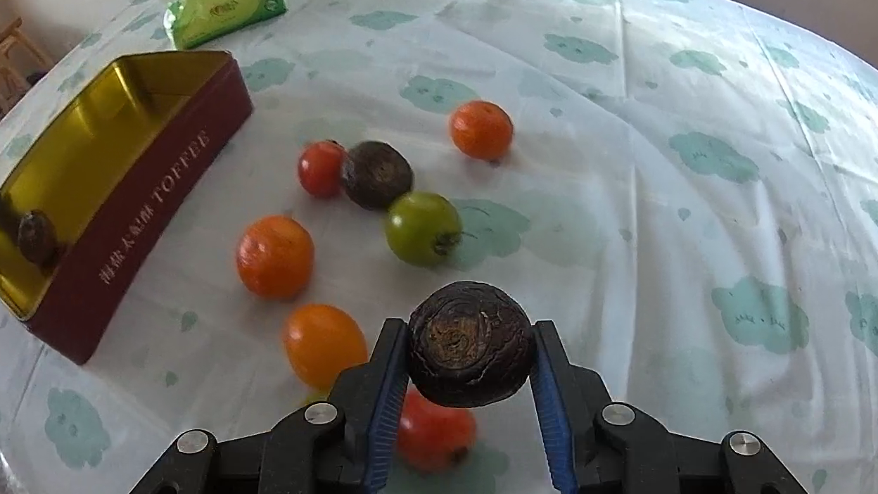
Measure how far the small red tomato at (318,166) and the green tomato at (423,223) are from each other.
[a] 7.8 centimetres
[b] 35.8 centimetres
[c] 12.9 centimetres
[d] 21.5 centimetres
Answer:
[a]
Find the distance between the green tomato at (423,223) and the camera.
[a] 14.0 centimetres
[b] 38.3 centimetres
[c] 19.5 centimetres
[d] 27.4 centimetres
Answer:
[c]
Can I get the width of the green tomato at (423,223)?
[a] 7.0 centimetres
[b] 3.5 centimetres
Answer:
[b]
Depth comparison between the orange fruit at (275,248) and the small red tomato at (318,166): which is farther?
[a] the orange fruit
[b] the small red tomato
Answer:
[b]
